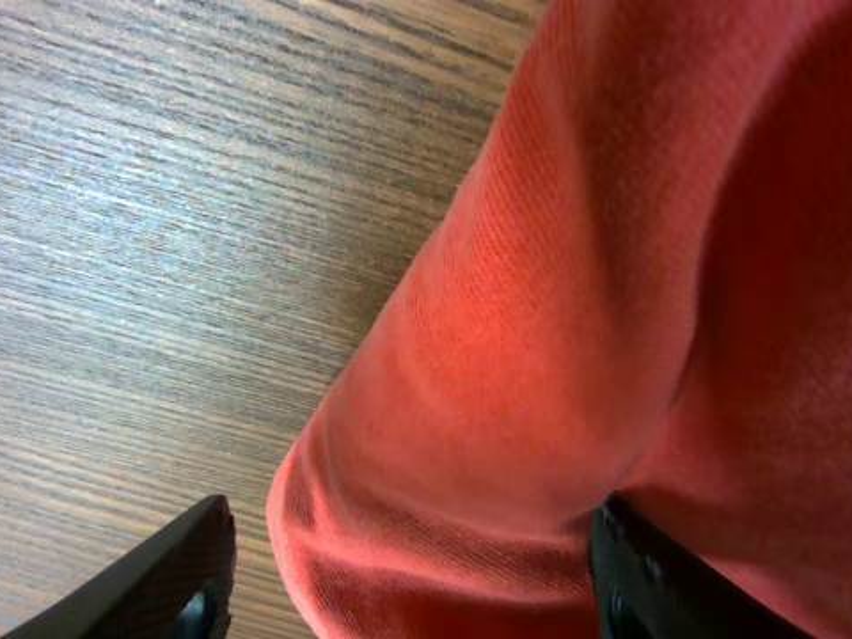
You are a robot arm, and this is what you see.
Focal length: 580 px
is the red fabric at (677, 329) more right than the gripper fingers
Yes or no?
Yes.
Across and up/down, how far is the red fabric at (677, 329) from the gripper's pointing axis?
Right by 4.0 cm, then up by 3.3 cm.
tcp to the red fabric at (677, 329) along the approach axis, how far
0.6 cm.
